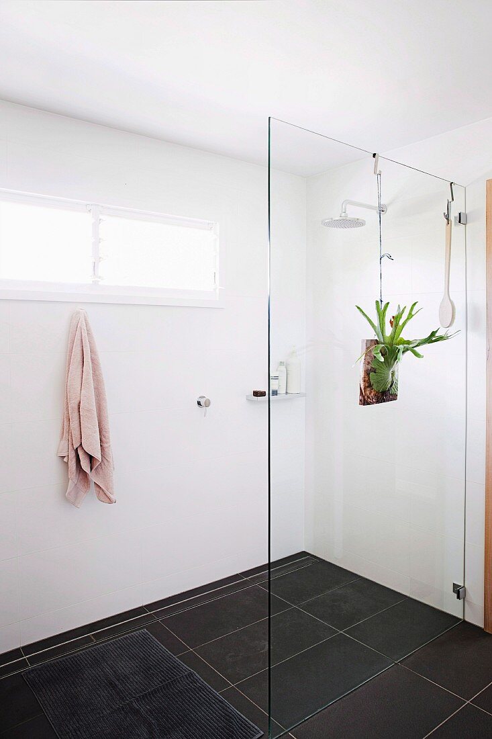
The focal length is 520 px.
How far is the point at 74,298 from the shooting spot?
8.32 feet

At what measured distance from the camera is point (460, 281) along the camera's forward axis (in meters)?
2.51

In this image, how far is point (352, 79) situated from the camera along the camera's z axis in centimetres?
211

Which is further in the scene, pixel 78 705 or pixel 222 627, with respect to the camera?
pixel 222 627

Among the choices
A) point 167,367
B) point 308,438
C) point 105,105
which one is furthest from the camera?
point 167,367

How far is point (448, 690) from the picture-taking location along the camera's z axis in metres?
2.14

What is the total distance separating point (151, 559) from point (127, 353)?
1.13m

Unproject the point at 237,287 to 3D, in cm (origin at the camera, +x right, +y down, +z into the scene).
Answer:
(-5, -49, 314)

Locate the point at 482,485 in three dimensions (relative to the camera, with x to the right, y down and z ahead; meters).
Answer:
(1.15, 0.56, 2.55)

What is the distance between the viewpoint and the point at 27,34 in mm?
1813

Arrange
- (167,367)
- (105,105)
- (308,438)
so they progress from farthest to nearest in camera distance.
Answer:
(167,367)
(105,105)
(308,438)

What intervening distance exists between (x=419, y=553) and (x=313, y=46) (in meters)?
2.13

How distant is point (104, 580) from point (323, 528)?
1326 millimetres

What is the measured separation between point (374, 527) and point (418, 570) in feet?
1.41

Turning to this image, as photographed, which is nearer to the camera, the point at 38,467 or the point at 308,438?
the point at 308,438

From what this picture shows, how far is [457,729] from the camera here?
1.92 meters

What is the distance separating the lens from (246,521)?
10.6 ft

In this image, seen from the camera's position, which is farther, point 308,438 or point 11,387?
point 11,387

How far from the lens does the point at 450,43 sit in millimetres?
1857

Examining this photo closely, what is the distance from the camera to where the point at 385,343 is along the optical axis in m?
2.14

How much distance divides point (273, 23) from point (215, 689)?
2495 millimetres

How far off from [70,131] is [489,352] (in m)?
2.25

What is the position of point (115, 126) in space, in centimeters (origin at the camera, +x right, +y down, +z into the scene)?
(-65, -120, 260)
